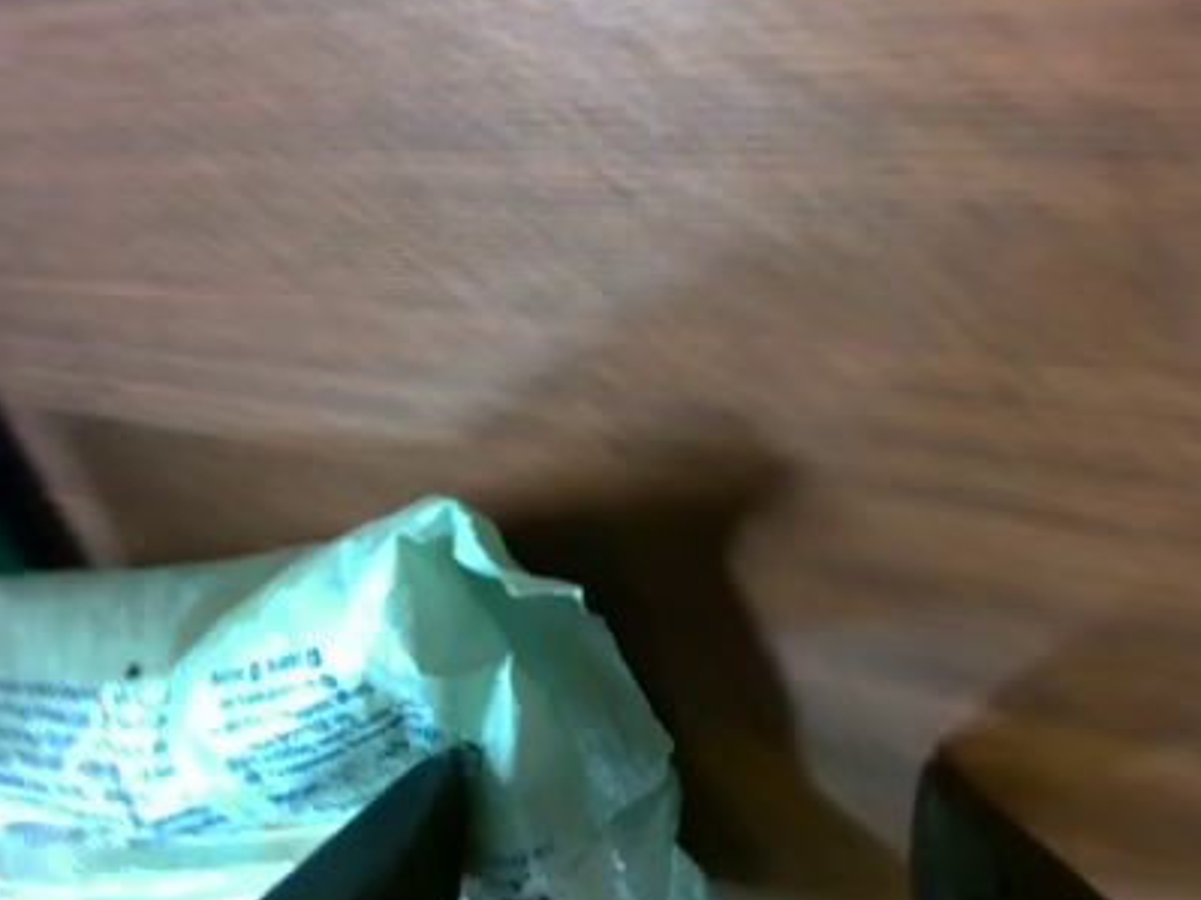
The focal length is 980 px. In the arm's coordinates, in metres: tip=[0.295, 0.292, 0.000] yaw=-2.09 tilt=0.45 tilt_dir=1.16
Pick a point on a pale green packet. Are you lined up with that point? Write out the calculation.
Pale green packet: at (145, 723)
Where the gripper would land: (737, 727)
Offset right in the picture ≈ -0.060 m
Offset up in the picture ≈ -0.002 m
Picture right, in the arm's axes = (cos(yaw), sin(yaw)) = (cos(-2.09), sin(-2.09)) = (-0.496, -0.868)
Picture up, in the arm's axes = (-sin(yaw), cos(yaw)) = (0.868, -0.496)
Move = offset right × picture right + offset up × picture up = -0.060 × (-0.496, -0.868) + (-0.002) × (0.868, -0.496) = (0.028, 0.053) m
Target = tip + move = (0.295, 0.292) + (0.028, 0.053) = (0.323, 0.345) m
Length of the move = √(0.028² + 0.053²) = 0.060 m
Lined up (within 0.02 m)? 0.060 ≥ 0.02, so no
